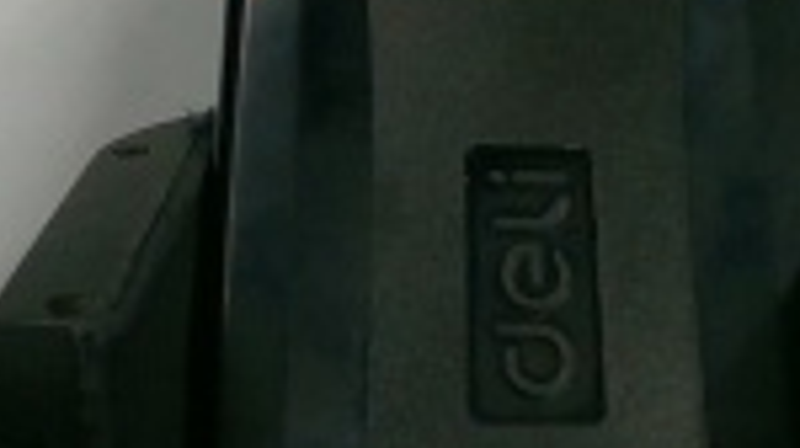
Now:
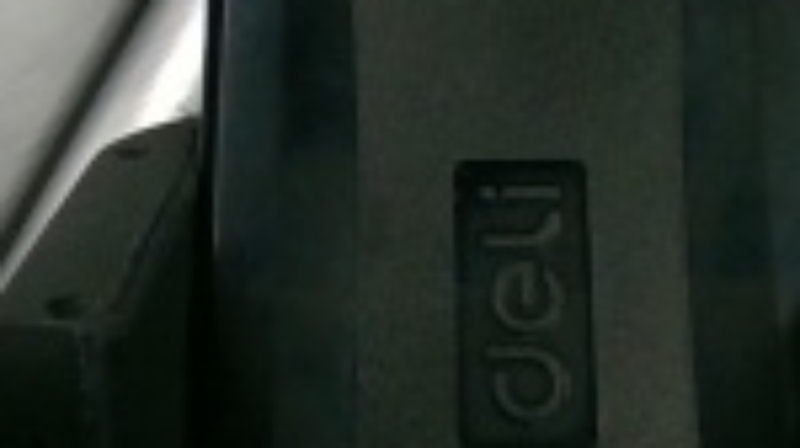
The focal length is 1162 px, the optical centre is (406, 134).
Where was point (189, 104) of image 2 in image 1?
out of view
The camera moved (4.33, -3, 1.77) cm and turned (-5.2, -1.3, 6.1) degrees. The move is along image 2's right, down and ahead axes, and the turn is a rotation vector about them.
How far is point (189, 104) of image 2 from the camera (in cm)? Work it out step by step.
Match in image 1: out of view, so can't triangulate
Depth ~ 12.2 cm
